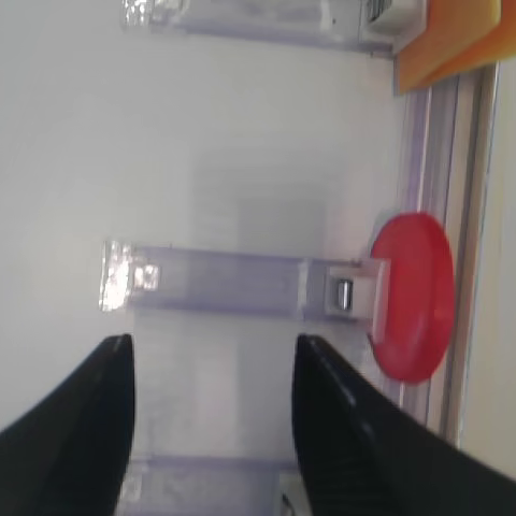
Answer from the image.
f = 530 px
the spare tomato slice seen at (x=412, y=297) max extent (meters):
0.08
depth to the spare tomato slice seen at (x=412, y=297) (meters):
0.24
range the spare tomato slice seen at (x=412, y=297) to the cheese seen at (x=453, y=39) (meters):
0.12
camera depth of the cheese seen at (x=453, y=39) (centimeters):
24
